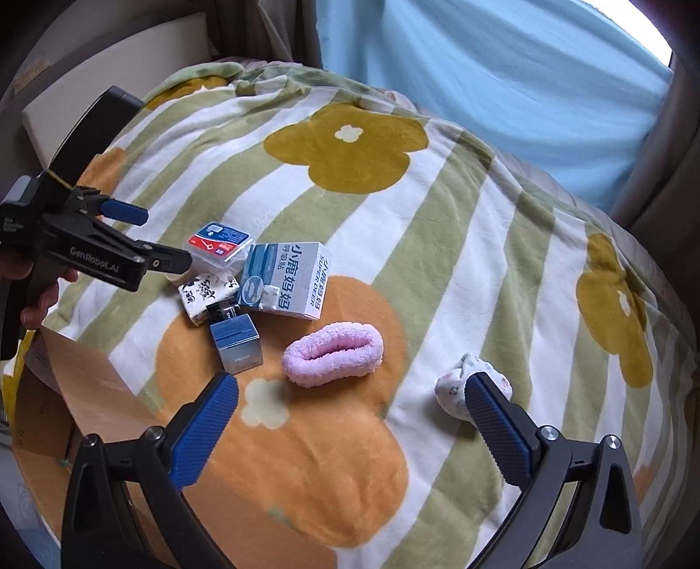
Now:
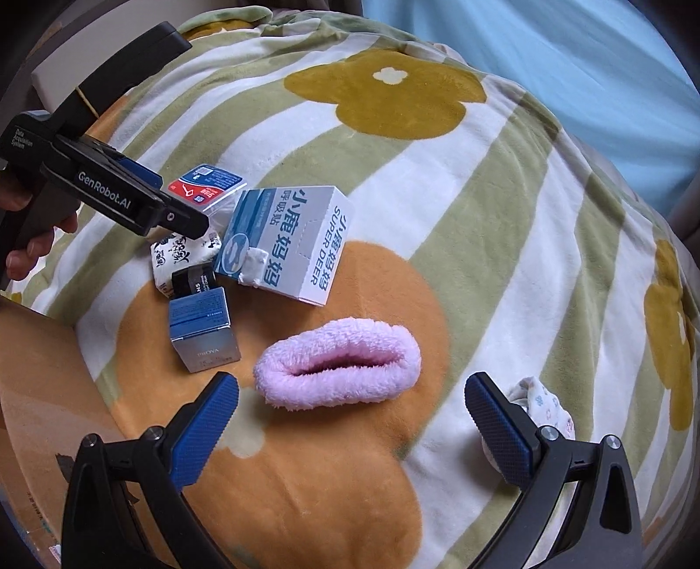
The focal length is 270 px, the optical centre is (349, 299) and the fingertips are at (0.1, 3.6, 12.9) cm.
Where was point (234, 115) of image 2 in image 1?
[229, 179]
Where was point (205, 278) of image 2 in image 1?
[233, 308]
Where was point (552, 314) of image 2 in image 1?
[484, 309]
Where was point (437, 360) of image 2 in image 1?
[398, 348]
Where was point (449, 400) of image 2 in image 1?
[410, 374]
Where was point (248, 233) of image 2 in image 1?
[261, 275]
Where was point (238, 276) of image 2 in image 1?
[258, 305]
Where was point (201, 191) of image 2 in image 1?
[219, 246]
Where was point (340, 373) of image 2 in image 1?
[336, 354]
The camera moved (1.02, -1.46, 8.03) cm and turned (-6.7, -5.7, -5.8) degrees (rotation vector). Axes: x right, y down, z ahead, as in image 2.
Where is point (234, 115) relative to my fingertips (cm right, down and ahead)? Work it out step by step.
Match in image 1: (229, 179)
Lens distortion: too large to triangulate
Depth ≈ 21.0 cm
Right of the camera ≈ -11.9 cm
Down from the camera ≈ -18.9 cm
From the fingertips = (right, down, depth) − fingertips = (-11.9, -18.9, 21.0) − (0.1, 3.6, 12.9) = (-12.0, -22.5, 8.1) cm
If I closed now, would that point be between the fingertips? no
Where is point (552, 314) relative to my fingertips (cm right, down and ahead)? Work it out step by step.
Match in image 1: (484, 309)
Lens distortion: too large to triangulate
Depth ≈ 16.2 cm
Right of the camera ≈ 15.4 cm
Down from the camera ≈ 1.1 cm
From the fingertips = (right, down, depth) − fingertips = (15.4, 1.1, 16.2) − (0.1, 3.6, 12.9) = (15.3, -2.5, 3.3) cm
If I closed now, would that point be between the fingertips? no
